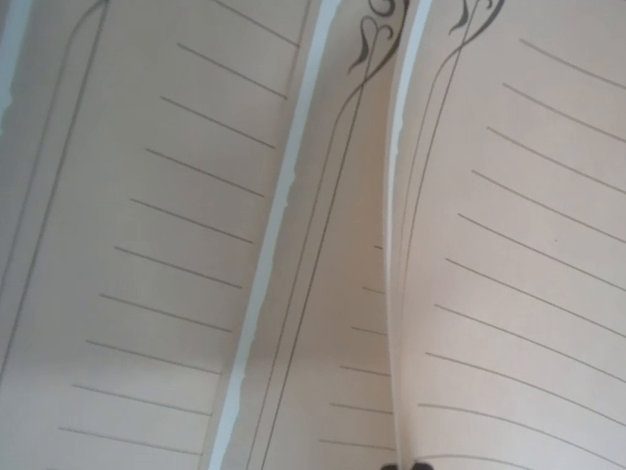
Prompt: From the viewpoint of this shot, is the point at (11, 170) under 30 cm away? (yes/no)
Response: Yes.

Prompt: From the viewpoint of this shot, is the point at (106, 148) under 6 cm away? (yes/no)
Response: No.

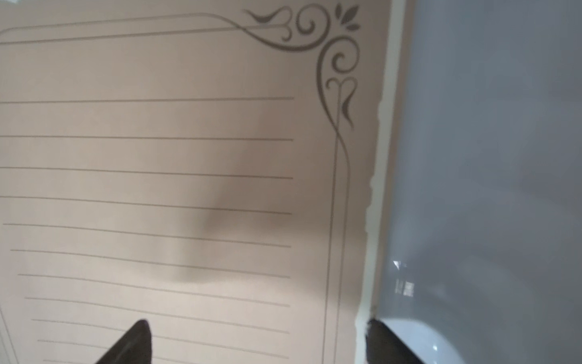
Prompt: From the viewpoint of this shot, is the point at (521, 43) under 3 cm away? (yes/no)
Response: No.

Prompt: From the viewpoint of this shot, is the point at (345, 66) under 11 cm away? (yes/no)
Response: Yes.

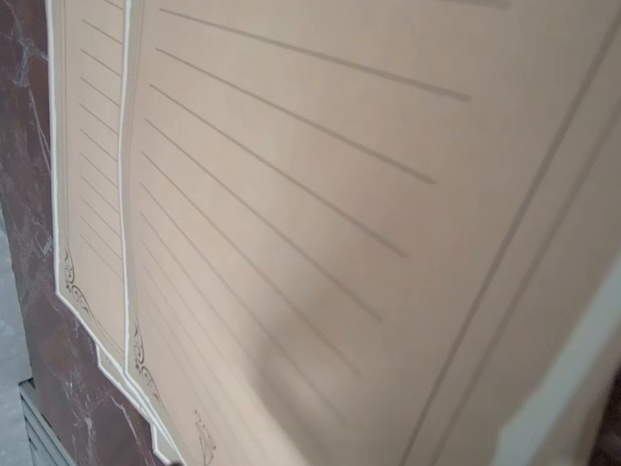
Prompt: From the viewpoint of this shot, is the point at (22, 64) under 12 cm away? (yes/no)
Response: No.

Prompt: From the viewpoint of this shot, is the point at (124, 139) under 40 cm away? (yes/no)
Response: Yes.

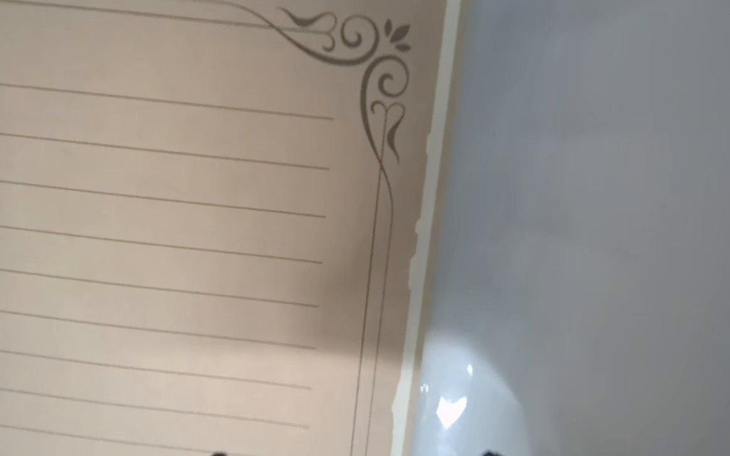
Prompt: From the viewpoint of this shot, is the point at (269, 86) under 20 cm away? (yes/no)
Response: Yes.

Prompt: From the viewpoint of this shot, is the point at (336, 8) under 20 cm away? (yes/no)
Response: Yes.

